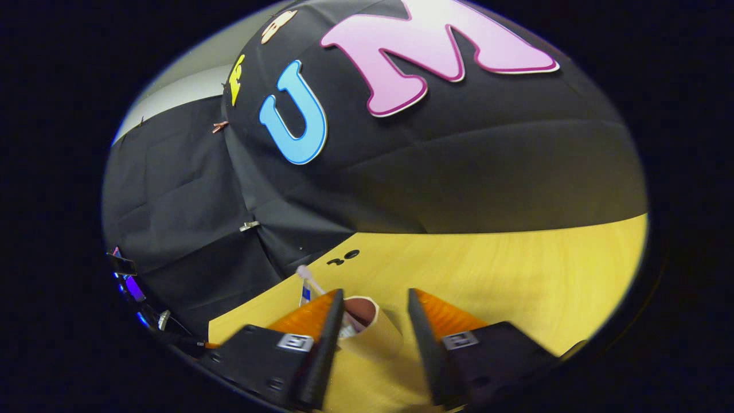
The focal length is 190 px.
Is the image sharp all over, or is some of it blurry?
Some of it is blurry, especially the gripper fingers close to the camera.
How far is the surface at <276, 229> from where the picture was taken, in mm? A rough figure will do.
Approximately 857 mm.
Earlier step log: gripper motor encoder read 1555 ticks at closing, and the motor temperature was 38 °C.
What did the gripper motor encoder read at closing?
The gripper motor encoder read 1555 ticks at closing.
Along the viewing direction, how far away is the surface at <395, 310>, in mm? A rough figure will do.
Approximately 266 mm.
In this image, which is closer: the surface at <303, 201> or the surface at <495, 291>?
The surface at <495, 291>.
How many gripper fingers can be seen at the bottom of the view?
Two gripper fingers can be seen.
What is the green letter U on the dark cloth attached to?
The letter U is blue, not green, and it is on the dark cloth backdrop.
Looking from the camera, how much further away is the surface at <221, 277> than the beige cup at <371, 335>, in mm? A rough figure will do.
Approximately 613 mm.
